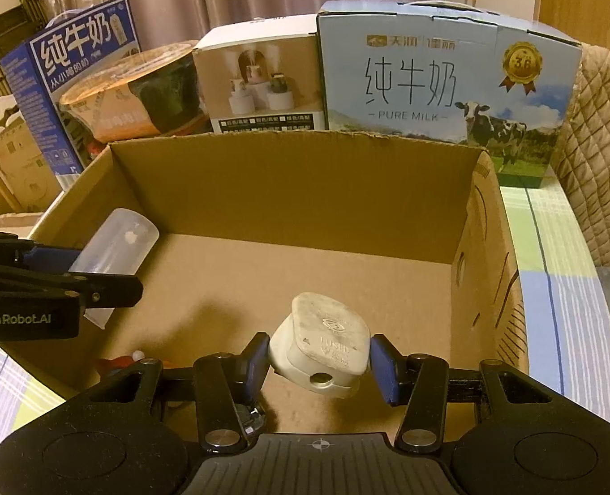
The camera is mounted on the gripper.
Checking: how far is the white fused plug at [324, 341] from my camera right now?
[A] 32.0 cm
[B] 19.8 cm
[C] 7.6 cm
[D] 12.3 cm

D

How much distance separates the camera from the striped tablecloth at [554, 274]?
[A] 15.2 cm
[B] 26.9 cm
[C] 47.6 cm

B

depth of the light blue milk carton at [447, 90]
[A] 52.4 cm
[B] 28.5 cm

B

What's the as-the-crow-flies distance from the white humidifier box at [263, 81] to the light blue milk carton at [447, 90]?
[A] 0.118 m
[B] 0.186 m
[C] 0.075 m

B

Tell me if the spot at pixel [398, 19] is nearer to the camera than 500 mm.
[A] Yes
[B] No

A

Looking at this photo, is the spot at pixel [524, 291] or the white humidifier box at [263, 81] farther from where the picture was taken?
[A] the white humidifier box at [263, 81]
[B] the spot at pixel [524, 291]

A

